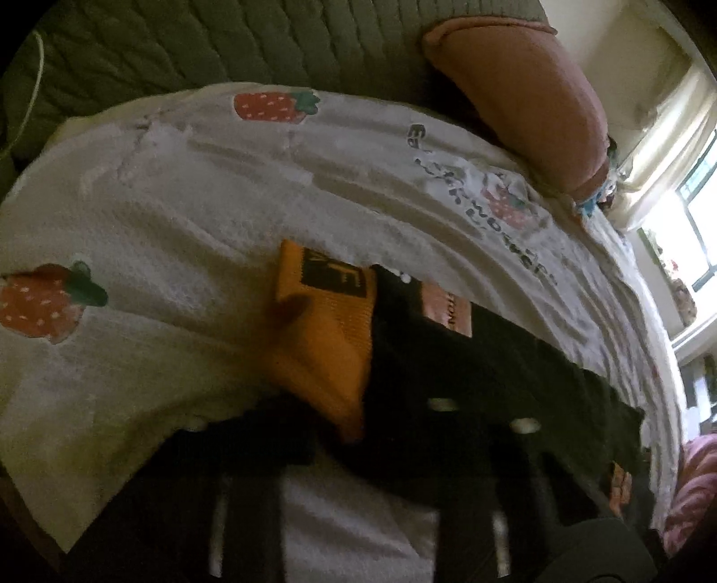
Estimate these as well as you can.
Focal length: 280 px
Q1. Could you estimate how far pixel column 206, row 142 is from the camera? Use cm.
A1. Pixel column 206, row 142 sits about 15.1 cm away.

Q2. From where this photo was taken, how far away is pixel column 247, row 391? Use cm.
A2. Roughly 9.0 cm.

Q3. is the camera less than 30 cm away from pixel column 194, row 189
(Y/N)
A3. Y

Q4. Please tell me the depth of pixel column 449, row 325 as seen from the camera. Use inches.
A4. Depth: 6.1 in.

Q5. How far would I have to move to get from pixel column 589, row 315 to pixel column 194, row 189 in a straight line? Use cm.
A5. Best guess: 44.6 cm.

